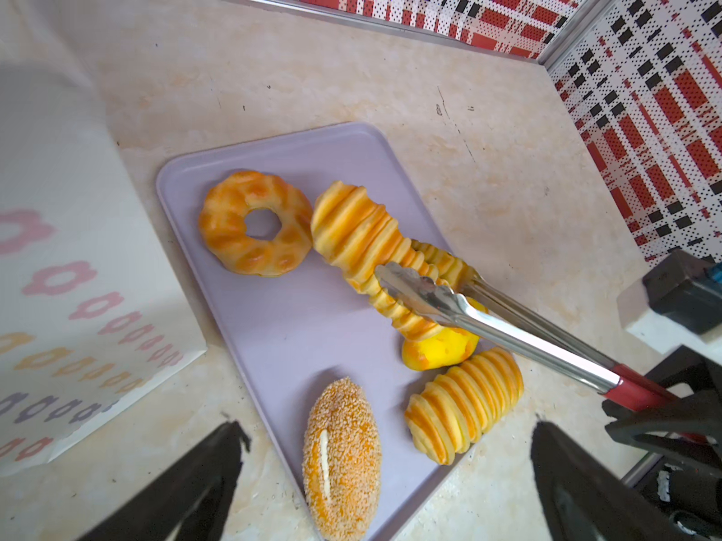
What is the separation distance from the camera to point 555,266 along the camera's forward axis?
0.458 metres

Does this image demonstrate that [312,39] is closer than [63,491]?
No

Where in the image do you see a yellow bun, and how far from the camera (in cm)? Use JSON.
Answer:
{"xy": [439, 348], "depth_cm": 30.4}

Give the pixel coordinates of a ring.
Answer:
[256, 222]

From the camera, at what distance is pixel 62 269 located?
84 millimetres

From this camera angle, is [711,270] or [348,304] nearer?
[711,270]

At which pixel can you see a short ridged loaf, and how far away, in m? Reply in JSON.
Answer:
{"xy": [462, 405], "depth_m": 0.283}

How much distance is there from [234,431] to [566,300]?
1.632 feet

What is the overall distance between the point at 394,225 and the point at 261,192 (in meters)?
0.147

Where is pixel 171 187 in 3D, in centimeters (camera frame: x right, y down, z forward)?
(-18.1, -7.5, 31.0)

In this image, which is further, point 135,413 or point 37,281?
point 135,413

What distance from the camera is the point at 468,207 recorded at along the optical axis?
0.438 meters

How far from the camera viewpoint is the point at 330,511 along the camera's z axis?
0.228 metres

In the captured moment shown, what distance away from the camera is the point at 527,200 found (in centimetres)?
48.7

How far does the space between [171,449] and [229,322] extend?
98 mm

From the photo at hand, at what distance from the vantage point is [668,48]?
515 mm

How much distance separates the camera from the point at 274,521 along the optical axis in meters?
0.252

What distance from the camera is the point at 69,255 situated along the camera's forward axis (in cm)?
8.1

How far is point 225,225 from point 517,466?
38.8 centimetres

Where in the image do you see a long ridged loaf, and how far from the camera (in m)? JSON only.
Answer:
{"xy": [358, 229], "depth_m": 0.235}

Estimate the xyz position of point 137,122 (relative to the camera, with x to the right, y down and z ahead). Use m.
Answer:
(-0.222, -0.139, 0.323)
